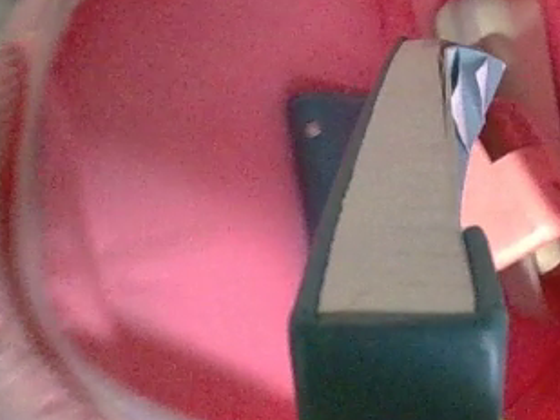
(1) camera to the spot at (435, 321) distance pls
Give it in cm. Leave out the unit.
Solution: 5.4
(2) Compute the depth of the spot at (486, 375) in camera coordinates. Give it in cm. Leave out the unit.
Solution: 5.3
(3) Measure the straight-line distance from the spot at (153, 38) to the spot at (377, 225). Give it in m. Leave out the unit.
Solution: 0.197
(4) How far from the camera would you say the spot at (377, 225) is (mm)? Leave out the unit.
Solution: 68
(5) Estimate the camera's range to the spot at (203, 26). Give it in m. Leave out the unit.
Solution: 0.260
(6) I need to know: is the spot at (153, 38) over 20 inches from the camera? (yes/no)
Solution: no
